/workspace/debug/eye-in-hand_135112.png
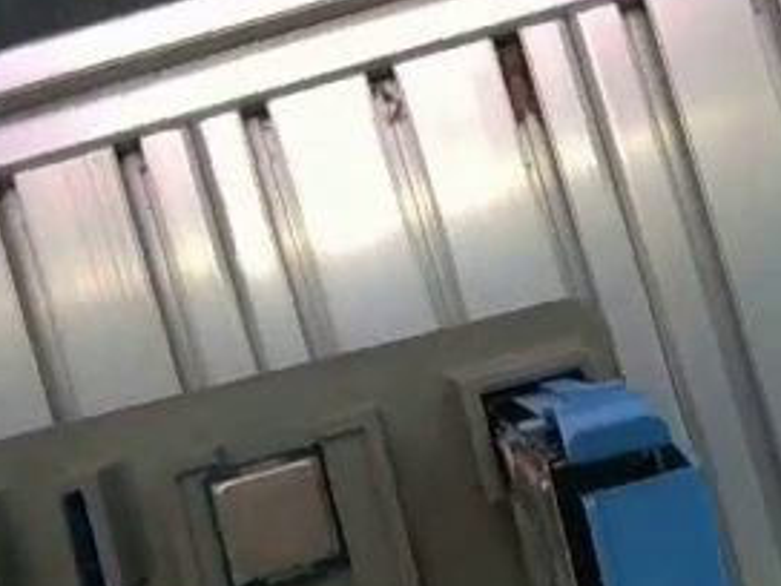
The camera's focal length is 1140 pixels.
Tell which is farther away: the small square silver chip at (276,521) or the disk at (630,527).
the small square silver chip
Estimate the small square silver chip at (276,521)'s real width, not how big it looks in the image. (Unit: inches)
1.3 inches
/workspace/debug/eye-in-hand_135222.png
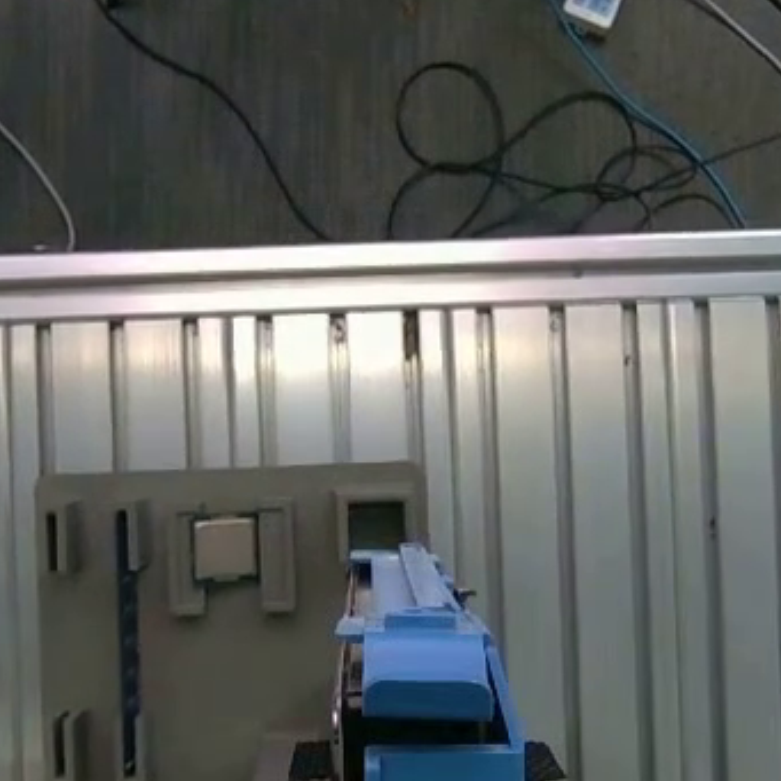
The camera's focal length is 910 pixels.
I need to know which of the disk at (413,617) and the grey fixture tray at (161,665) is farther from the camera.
the grey fixture tray
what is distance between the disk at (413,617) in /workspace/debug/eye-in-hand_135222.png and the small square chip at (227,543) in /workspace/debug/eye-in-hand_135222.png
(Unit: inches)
13.4 inches
